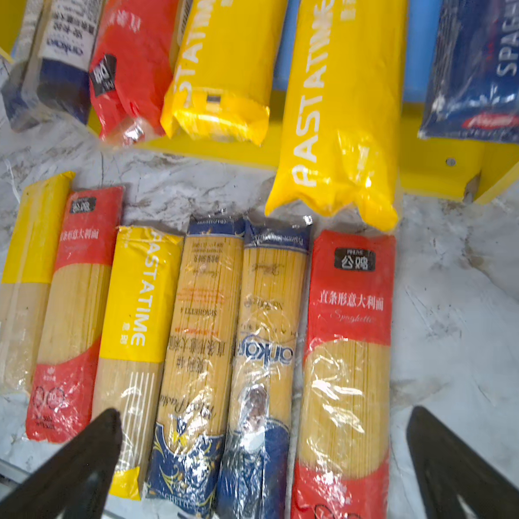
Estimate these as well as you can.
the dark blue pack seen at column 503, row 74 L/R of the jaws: right
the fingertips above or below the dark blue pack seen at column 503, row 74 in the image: below
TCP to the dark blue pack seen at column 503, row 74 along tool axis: 11.0 cm
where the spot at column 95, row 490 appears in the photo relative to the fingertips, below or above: below
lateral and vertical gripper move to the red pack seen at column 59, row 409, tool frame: left by 22.3 cm / down by 19.6 cm
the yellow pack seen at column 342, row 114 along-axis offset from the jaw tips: 12.3 cm
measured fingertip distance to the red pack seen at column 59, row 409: 33.5 cm
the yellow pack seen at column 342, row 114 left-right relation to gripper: right
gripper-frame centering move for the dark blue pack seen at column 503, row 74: right by 12.5 cm / up by 9.9 cm
